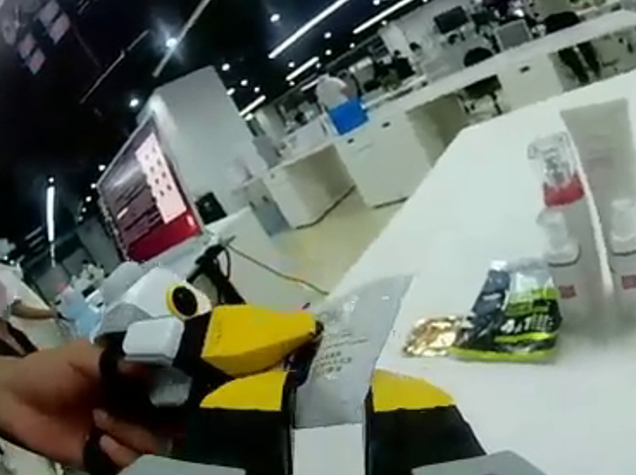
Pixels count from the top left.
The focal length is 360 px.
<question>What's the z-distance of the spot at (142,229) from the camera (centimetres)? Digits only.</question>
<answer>67.7</answer>
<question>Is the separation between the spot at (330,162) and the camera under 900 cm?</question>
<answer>Yes.</answer>
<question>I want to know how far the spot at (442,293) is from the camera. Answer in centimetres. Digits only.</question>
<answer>45.0</answer>
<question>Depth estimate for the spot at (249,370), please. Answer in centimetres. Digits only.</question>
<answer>14.0</answer>
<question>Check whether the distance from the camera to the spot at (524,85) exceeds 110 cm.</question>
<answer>Yes.</answer>
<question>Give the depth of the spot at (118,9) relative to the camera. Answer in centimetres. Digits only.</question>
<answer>43.5</answer>
